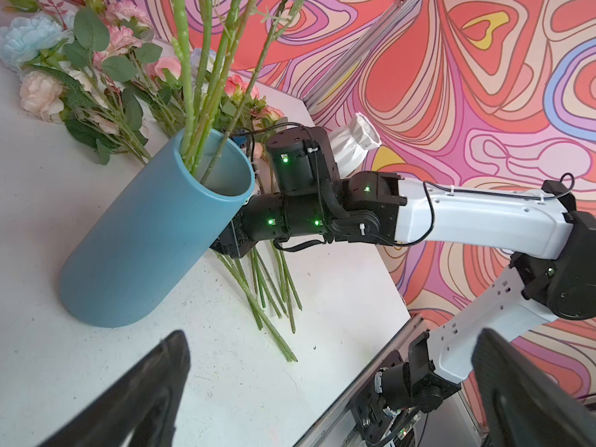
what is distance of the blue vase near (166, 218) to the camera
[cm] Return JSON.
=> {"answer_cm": 21.9}
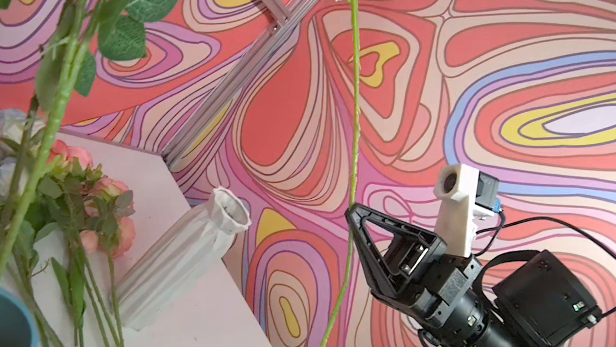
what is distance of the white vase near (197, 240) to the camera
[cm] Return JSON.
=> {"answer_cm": 49.3}
